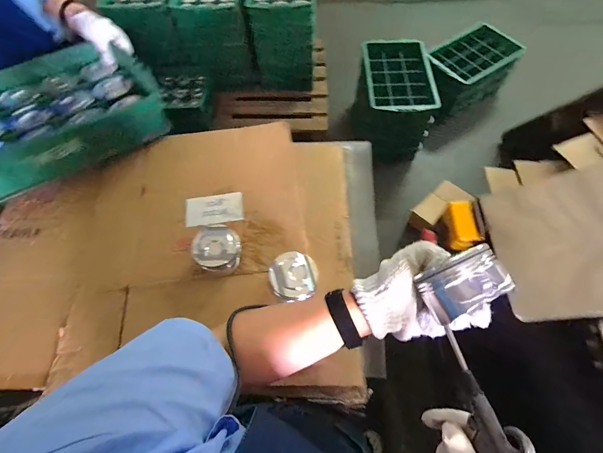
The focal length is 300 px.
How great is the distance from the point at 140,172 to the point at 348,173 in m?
0.489

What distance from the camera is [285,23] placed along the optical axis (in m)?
1.493

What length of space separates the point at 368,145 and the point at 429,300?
1.630 feet

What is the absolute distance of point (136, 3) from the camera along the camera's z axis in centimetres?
142.1

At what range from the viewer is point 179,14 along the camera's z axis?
4.684ft

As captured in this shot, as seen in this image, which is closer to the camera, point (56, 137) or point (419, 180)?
point (56, 137)

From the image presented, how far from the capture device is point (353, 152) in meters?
0.703

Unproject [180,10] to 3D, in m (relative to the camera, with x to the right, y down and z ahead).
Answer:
(-0.566, -1.005, 1.414)

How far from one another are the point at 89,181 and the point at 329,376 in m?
0.653

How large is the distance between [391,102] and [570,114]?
2.522ft

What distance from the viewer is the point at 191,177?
76.3cm

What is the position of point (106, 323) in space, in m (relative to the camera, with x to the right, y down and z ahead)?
(-0.365, 0.182, 0.568)

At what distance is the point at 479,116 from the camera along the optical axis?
1.923m

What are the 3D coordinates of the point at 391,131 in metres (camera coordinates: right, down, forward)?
(0.420, -0.444, 1.419)

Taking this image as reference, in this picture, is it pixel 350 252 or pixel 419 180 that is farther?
pixel 419 180

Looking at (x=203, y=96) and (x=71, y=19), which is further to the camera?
(x=203, y=96)

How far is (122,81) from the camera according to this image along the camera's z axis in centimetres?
77.6

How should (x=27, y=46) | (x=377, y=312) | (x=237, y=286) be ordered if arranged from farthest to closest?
(x=27, y=46), (x=237, y=286), (x=377, y=312)

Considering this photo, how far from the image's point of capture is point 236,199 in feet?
2.160

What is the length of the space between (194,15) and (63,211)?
3.979 feet

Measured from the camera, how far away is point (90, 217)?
0.662 meters

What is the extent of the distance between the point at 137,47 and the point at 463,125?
1.866 metres

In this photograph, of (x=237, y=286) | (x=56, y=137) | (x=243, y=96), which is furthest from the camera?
(x=243, y=96)
